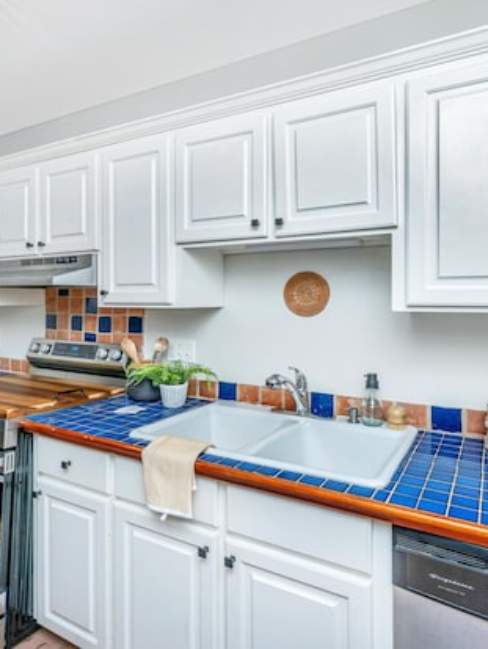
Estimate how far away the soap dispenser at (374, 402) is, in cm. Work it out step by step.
Endpoints: (372, 372), (372, 425)
True size ≈ 20.5 cm
Size in pixels = 425 − 372 = 53 px
Focal length ≈ 450 px
Depth = focal length × true size / size in pixels = 450 × 20.5 / 53 = 174.1 cm
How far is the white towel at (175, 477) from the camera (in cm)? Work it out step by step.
Endpoints: (174, 436), (175, 517)
True size ≈ 24.8 cm
Size in pixels = √((175 − 174)² + (517 − 436)²) = 81 px
Depth = focal length × true size / size in pixels = 450 × 24.8 / 81 = 137.8 cm
